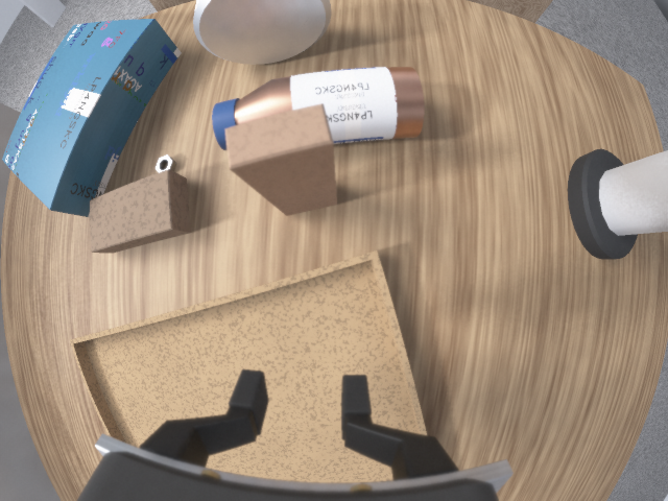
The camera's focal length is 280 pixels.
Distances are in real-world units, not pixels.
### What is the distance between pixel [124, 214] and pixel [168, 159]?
5cm

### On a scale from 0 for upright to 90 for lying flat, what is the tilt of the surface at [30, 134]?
90 degrees

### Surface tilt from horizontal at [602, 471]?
0 degrees

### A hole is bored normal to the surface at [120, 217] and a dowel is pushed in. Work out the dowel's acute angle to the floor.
90 degrees

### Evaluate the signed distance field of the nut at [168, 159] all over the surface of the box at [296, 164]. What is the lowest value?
8cm

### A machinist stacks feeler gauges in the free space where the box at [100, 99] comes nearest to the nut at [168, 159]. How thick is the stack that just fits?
5cm

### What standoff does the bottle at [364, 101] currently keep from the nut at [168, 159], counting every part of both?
4cm

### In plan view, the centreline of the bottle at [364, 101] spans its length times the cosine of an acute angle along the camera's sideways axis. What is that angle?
7 degrees

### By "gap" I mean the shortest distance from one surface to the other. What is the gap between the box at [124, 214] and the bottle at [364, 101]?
4cm

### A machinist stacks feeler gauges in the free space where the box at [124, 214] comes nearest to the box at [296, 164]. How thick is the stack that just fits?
6cm

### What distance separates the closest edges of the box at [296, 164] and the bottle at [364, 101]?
2cm

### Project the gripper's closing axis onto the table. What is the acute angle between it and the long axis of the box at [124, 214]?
11 degrees

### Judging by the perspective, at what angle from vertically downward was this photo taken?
2 degrees

